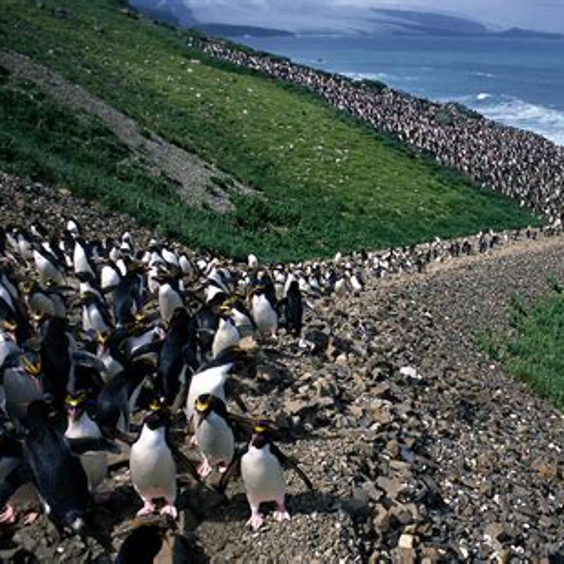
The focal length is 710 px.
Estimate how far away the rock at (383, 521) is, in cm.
711.3
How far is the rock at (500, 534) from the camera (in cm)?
821.9
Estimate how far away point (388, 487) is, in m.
7.869
